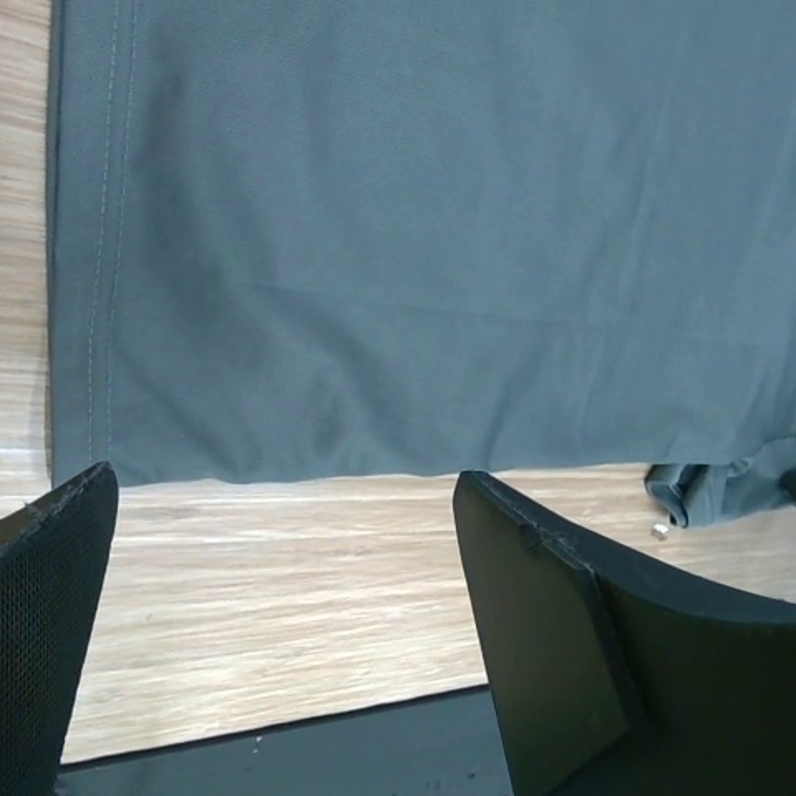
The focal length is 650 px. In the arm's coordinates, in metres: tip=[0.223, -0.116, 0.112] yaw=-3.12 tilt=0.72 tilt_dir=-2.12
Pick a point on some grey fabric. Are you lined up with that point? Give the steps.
Grey fabric: pixel (393, 236)
Going straight down, the gripper lands at: (173, 381)
Gap right in the image ≈ 0.091 m
Gap up in the image ≈ 0.050 m
Image right, in the arm's axes = (cos(yaw), sin(yaw)) = (cos(-3.12), sin(-3.12)) = (-1.000, -0.022)
Image up, in the arm's axes = (-sin(yaw), cos(yaw)) = (0.022, -1.000)
Move = gap right × image right + gap up × image up = 0.091 × (-1.000, -0.022) + 0.050 × (0.022, -1.000) = (-0.090, -0.052) m
Goal = tip + move = (0.223, -0.116) + (-0.090, -0.052) = (0.133, -0.168) m
Distance to move = √((-0.090)² + (-0.052)²) = 0.104 m
Lined up (within 0.02 m)? 0.104 ≥ 0.02, so no
